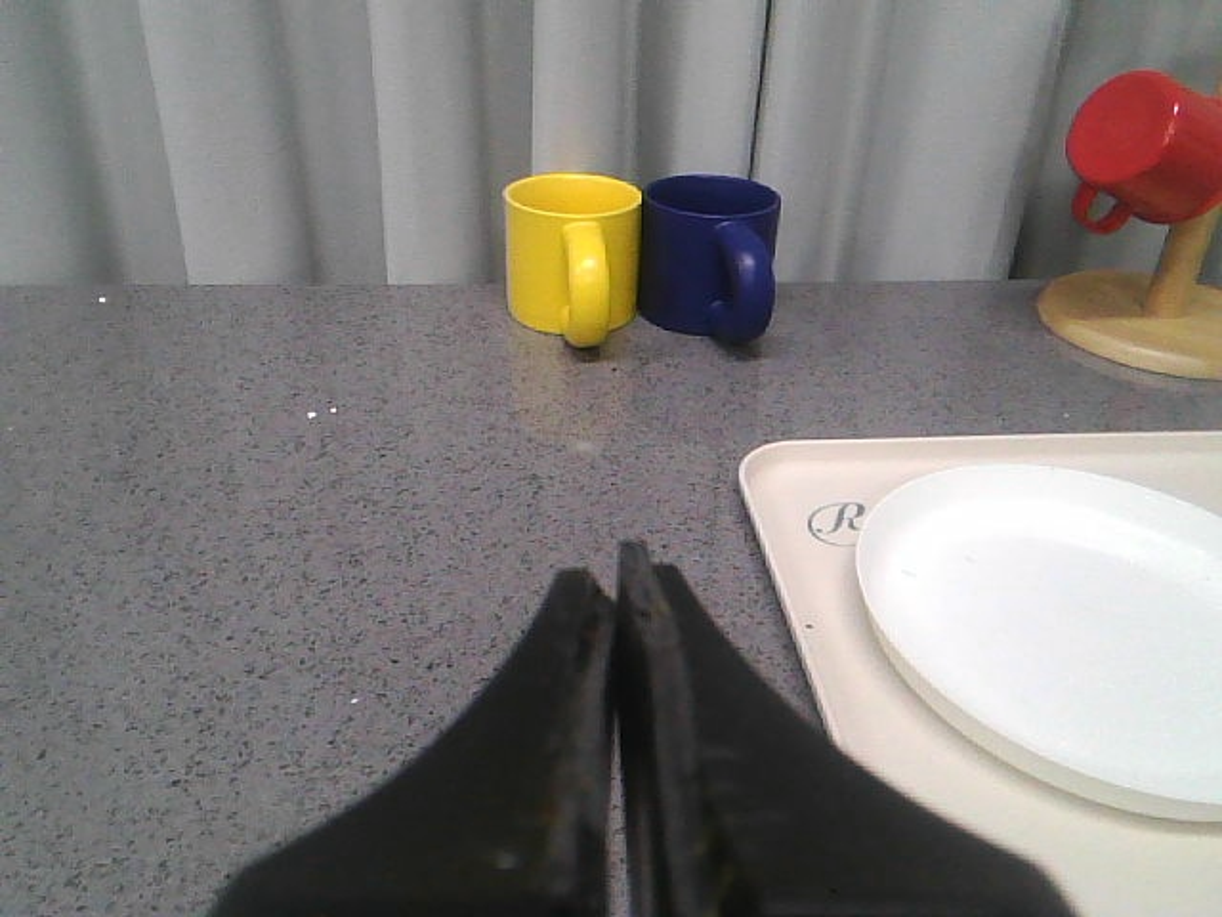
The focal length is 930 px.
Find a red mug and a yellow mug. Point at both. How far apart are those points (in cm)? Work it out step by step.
Red mug: pixel (1142, 144), depth ≈ 51.1 cm
Yellow mug: pixel (569, 220), depth ≈ 55.8 cm
Offset across the image ≈ 31.4 cm
Depth offset = 55.8 - 51.1 = 4.7 cm
Total distance = sqrt(offset across the image^2 + depth offset^2) = sqrt(31.4^2 + 4.7^2) = 31.7 cm
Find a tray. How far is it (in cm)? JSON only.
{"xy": [1121, 864], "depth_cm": 28.6}
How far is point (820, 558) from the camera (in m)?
0.410
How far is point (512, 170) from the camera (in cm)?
65.8
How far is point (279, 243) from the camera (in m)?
0.657
